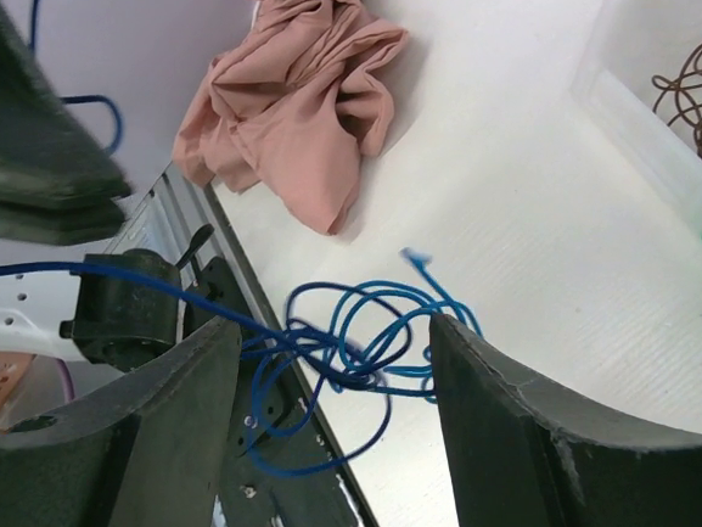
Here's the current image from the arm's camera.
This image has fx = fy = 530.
Prompt: What's the camera's distance to the surface at (563, 522) in m? Roughly is fine. Leave out the unit.
Response: 0.06

Prompt: Please give distance of the surface at (563, 251) from the crumpled pink cloth at (304, 104). (in m) Roughly is fine. Leave out the unit.
Response: 0.25

Prompt: Length of the straight line joining the surface at (40, 129) and the surface at (252, 402) in m? Roughly is fine. Leave out the unit.
Response: 0.37

Prompt: The surface at (49, 100) is how far from the surface at (264, 365) in m? Roughly is fine. Leave out the unit.
Response: 0.36

Prompt: Is the crumpled pink cloth at (304, 104) or the surface at (563, 251) the nearer one?
Response: surface at (563, 251)

Prompt: Can you tell me which is farther away, the surface at (264, 365) or the surface at (40, 129)?
Response: surface at (264, 365)

Prompt: I need to know which of the surface at (49, 100) and the surface at (252, 402) is farther from the camera.
Response: surface at (252, 402)

